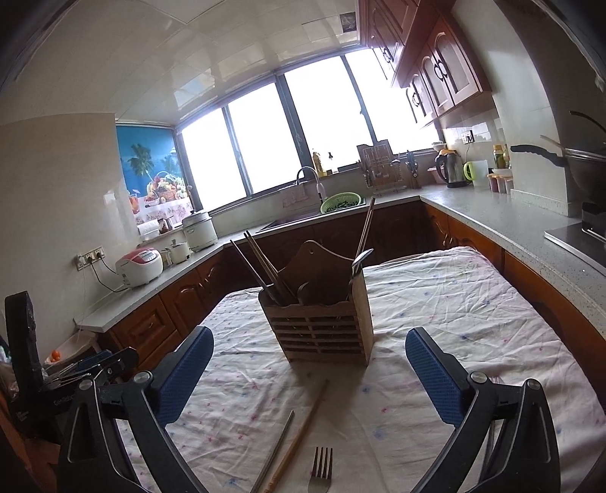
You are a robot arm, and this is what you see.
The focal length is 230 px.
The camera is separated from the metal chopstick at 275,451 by 21.0cm.
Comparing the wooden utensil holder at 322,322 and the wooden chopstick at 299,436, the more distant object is the wooden utensil holder.
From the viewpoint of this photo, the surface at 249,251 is 165.1cm away.
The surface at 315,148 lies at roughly 200.6cm from the camera.
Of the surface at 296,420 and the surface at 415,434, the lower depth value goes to the surface at 415,434.
